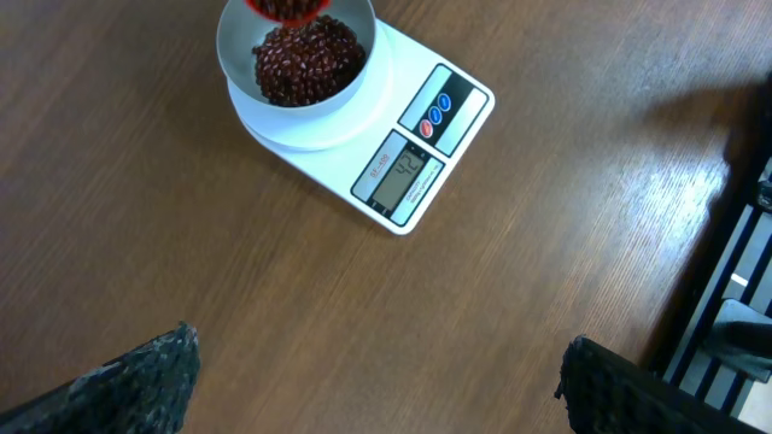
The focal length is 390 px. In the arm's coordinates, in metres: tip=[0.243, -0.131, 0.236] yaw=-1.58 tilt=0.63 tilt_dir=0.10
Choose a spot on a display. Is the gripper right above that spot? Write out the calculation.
Display: pixel (405, 169)
Spot straight below the gripper: (407, 304)
Gap right in the picture ≈ -0.001 m
Gap up in the picture ≈ 0.114 m
Picture right, in the arm's axes = (cos(yaw), sin(yaw)) = (cos(-1.58), sin(-1.58)) = (-0.009, -1.000)
Picture up, in the arm's axes = (-sin(yaw), cos(yaw)) = (1.000, -0.009)
Move = gap right * picture right + gap up * picture up = -0.001 * (-0.009, -1.000) + 0.114 * (1.000, -0.009) = (0.114, 0.000) m
Target = tip + move = (0.243, -0.131) + (0.114, 0.000) = (0.357, -0.131) m
Length of the move = sqrt(0.114^2 + 0.000^2) = 0.114 m
Lined up (within 0.02 m)? 0.114 >= 0.02, so no
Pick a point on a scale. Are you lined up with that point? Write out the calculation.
Scale: pixel (379, 150)
Spot straight below the gripper: (407, 304)
Gap right in the picture ≈ -0.024 m
Gap up in the picture ≈ 0.130 m
Picture right, in the arm's axes = (cos(yaw), sin(yaw)) = (cos(-1.58), sin(-1.58)) = (-0.009, -1.000)
Picture up, in the arm's axes = (-sin(yaw), cos(yaw)) = (1.000, -0.009)
Move = gap right * picture right + gap up * picture up = -0.024 * (-0.009, -1.000) + 0.130 * (1.000, -0.009) = (0.130, 0.023) m
Target = tip + move = (0.243, -0.131) + (0.130, 0.023) = (0.373, -0.108) m
Length of the move = sqrt(0.130^2 + 0.023^2) = 0.132 m
Lined up (within 0.02 m)? 0.132 >= 0.02, so no
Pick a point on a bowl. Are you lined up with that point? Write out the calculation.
Bowl: pixel (245, 28)
Spot straight below the gripper: (407, 304)
Gap right in the picture ≈ -0.130 m
Gap up in the picture ≈ 0.220 m
Picture right, in the arm's axes = (cos(yaw), sin(yaw)) = (cos(-1.58), sin(-1.58)) = (-0.009, -1.000)
Picture up, in the arm's axes = (-sin(yaw), cos(yaw)) = (1.000, -0.009)
Move = gap right * picture right + gap up * picture up = -0.130 * (-0.009, -1.000) + 0.220 * (1.000, -0.009) = (0.221, 0.128) m
Target = tip + move = (0.243, -0.131) + (0.221, 0.128) = (0.464, -0.003) m
Length of the move = sqrt(0.221^2 + 0.128^2) = 0.255 m
Lined up (within 0.02 m)? 0.255 >= 0.02, so no
